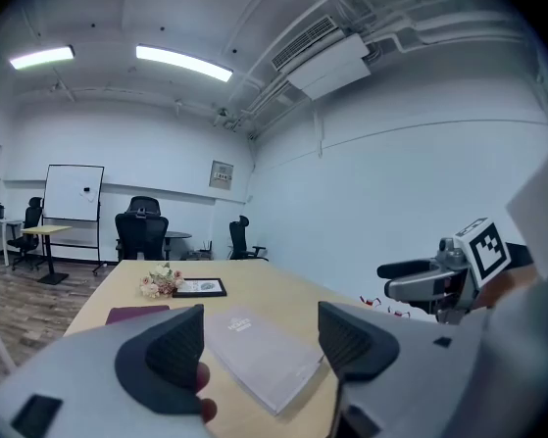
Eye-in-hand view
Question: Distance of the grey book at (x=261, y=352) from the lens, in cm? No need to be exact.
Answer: It's 22 centimeters away.

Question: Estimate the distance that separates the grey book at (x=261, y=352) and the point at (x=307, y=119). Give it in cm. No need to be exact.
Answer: Just about 266 centimeters.

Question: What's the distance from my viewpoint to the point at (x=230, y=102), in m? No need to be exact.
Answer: Its depth is about 2.30 meters.

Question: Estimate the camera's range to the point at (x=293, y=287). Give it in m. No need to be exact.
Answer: Its depth is about 0.68 meters.

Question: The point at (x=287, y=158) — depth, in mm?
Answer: That's 2356 millimeters.

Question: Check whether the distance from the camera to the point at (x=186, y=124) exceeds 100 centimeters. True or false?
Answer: true

